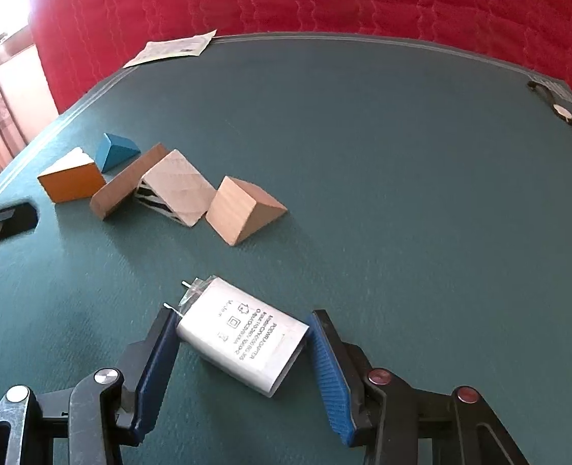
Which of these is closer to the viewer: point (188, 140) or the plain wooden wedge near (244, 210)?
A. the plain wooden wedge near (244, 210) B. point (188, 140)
A
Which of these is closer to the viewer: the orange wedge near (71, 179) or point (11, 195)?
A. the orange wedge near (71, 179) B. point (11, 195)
A
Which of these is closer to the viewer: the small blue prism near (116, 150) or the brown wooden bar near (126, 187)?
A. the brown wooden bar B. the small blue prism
A
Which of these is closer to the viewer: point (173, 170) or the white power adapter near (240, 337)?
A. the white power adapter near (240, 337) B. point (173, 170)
A
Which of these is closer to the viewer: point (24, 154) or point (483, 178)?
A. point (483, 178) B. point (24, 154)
A
